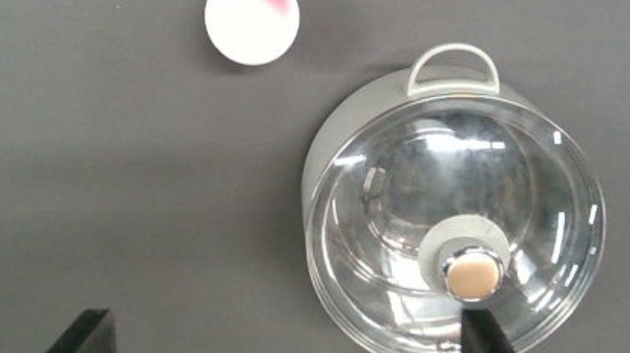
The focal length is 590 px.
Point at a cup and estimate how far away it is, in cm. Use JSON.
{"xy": [251, 17], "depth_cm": 50.8}
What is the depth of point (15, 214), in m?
0.594
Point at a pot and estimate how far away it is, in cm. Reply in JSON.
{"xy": [349, 155], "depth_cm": 45.5}
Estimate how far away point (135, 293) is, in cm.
61.8
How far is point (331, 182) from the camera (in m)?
0.460
